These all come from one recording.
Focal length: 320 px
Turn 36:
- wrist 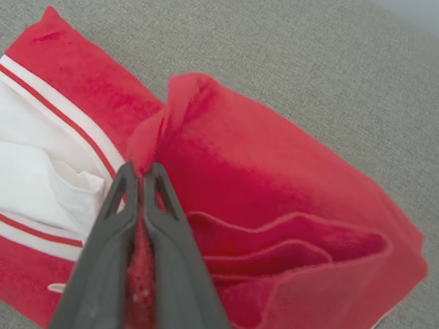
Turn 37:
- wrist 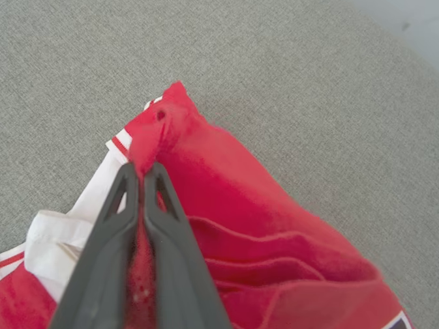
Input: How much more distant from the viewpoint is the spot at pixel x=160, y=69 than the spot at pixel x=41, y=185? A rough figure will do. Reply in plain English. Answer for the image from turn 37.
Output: Along the viewing axis, the spot at pixel x=160, y=69 lies beyond the spot at pixel x=41, y=185 by 36 mm.
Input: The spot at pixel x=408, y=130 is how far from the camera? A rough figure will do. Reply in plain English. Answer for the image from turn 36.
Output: In camera coordinates, the spot at pixel x=408, y=130 has a depth of 262 mm.
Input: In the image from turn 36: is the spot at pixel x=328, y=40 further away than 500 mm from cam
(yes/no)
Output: No
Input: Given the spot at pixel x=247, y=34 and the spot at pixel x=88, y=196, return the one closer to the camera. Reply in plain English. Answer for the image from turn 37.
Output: Between the spot at pixel x=247, y=34 and the spot at pixel x=88, y=196, the one closer to the camera is the spot at pixel x=88, y=196.
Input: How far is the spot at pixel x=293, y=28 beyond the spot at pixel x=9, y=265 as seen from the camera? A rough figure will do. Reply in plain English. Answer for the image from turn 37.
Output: Subtracting the depth of the spot at pixel x=9, y=265 from that of the spot at pixel x=293, y=28 gives 97 mm.
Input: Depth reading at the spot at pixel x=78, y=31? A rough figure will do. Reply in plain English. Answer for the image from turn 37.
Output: From where the picture was taken, the spot at pixel x=78, y=31 is about 211 mm away.
